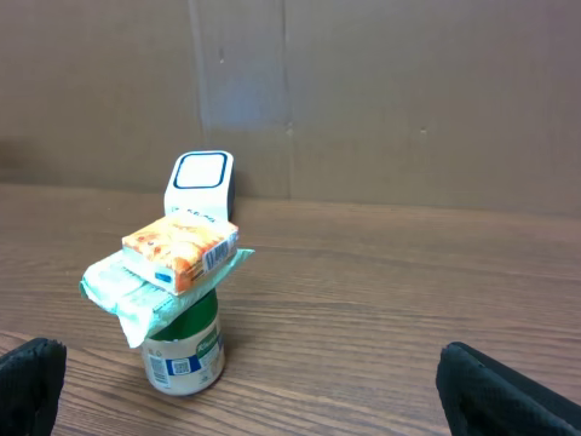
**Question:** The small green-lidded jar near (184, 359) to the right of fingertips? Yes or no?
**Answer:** no

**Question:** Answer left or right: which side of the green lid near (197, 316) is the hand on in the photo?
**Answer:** right

